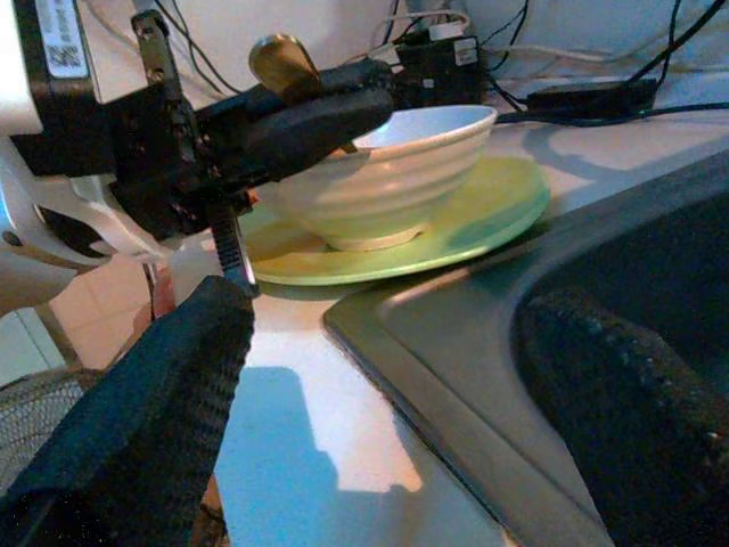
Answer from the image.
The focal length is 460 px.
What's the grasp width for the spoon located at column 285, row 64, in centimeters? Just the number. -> 1.9
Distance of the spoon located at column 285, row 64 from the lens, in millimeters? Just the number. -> 158
